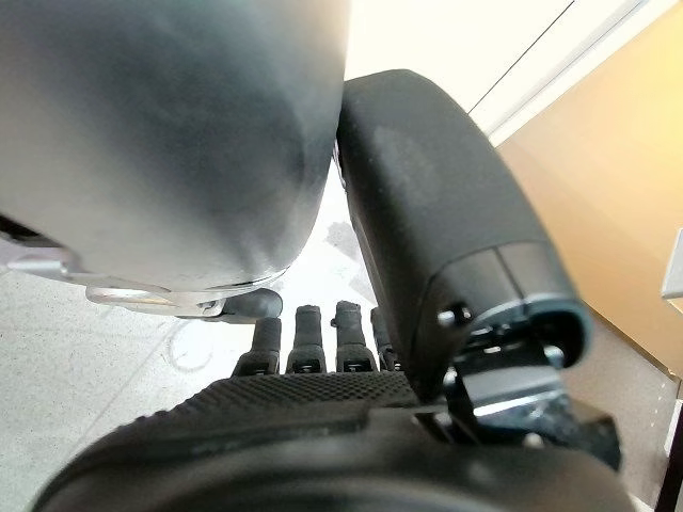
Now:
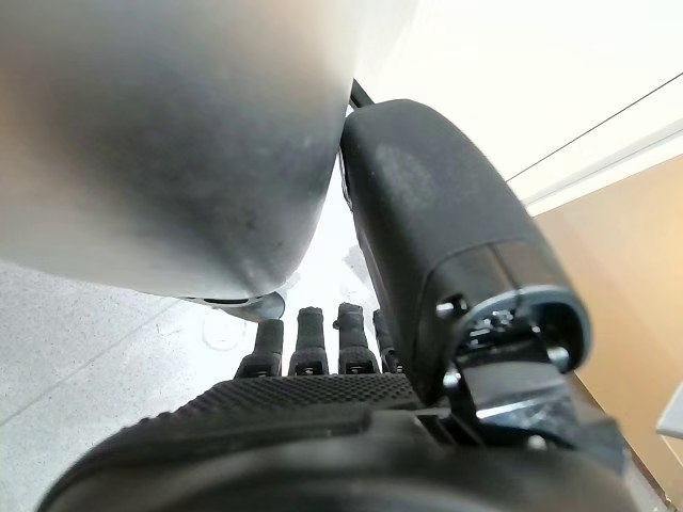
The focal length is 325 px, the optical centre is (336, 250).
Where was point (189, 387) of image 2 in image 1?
hidden
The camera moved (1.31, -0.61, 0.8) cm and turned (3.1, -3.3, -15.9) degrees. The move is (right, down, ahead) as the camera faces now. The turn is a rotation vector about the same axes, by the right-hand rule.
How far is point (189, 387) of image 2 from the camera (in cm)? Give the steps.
Same point in image 1: hidden, so can't triangulate
Depth ≈ 63.8 cm
